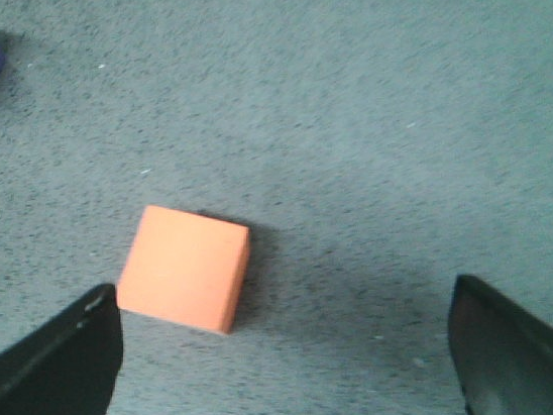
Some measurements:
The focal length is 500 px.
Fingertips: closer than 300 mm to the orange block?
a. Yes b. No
a

